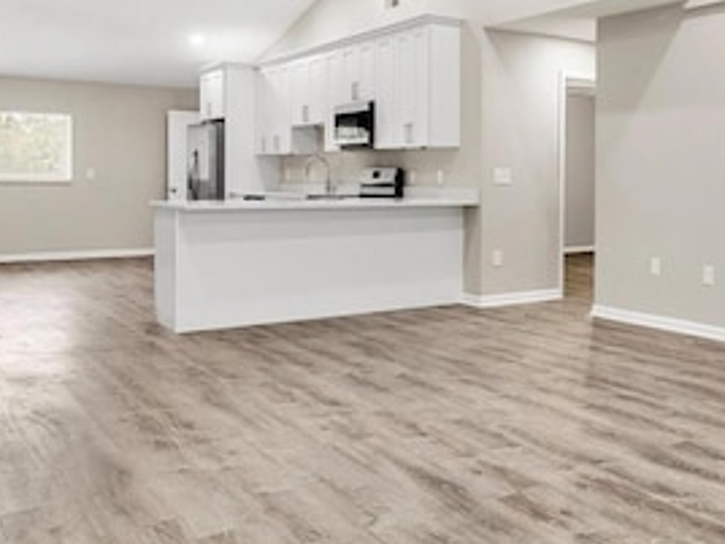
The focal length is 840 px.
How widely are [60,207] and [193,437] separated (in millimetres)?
9101

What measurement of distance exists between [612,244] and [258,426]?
3325 millimetres

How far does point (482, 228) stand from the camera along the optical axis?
692cm

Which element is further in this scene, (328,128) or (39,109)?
(39,109)

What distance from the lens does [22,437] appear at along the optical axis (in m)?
3.92

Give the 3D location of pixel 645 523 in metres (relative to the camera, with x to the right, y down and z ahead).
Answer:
(0.89, 0.79, 2.58)

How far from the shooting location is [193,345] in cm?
576

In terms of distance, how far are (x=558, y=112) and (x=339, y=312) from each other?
2594 millimetres

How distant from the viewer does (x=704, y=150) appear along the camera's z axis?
17.4 ft

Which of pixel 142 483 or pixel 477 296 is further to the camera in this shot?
pixel 477 296

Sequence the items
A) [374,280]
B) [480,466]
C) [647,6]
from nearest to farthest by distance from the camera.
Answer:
[480,466] → [647,6] → [374,280]

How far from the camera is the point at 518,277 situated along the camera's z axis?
23.3 ft

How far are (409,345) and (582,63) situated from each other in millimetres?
3384

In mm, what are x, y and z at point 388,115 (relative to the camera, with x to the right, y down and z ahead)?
(259, -1438, 7650)

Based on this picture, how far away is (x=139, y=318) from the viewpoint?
6959mm

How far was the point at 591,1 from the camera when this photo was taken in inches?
218

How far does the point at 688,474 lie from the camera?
116 inches

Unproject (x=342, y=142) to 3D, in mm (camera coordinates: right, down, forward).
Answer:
(-157, -1272, 8250)

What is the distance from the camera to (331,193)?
903 centimetres

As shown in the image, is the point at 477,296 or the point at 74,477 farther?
the point at 477,296

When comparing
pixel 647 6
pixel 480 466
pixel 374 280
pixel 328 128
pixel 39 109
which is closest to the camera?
pixel 480 466

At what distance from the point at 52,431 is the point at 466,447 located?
1.76 metres

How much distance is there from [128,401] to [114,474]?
1075 millimetres
